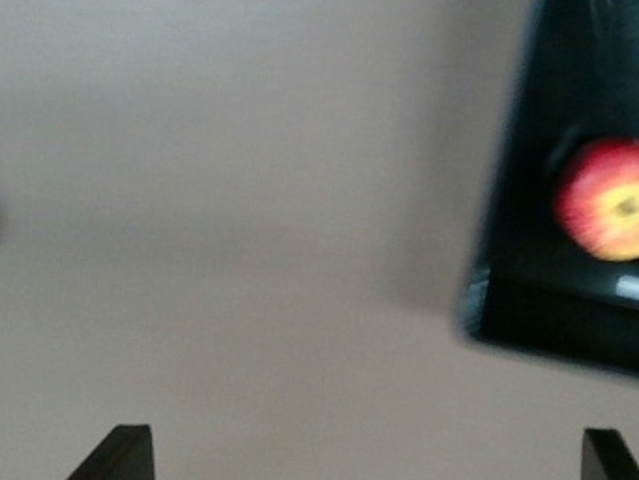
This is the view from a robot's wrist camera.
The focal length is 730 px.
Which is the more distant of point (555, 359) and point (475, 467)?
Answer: point (475, 467)
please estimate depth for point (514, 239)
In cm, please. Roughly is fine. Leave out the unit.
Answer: 47
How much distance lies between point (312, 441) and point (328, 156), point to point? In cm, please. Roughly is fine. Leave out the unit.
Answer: 21
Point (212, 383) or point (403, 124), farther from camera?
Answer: point (212, 383)
